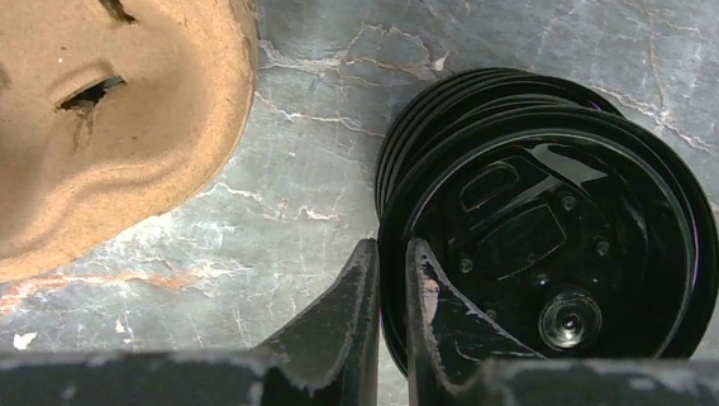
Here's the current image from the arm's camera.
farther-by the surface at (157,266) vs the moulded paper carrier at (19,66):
2.9 in
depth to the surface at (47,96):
6.4 in
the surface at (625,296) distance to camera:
6.1 in
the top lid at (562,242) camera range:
6.1 in
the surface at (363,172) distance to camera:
8.8 in
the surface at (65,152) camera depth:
5.7 in
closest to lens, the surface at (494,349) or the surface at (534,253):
The surface at (494,349)
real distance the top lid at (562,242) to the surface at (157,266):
6.4 in
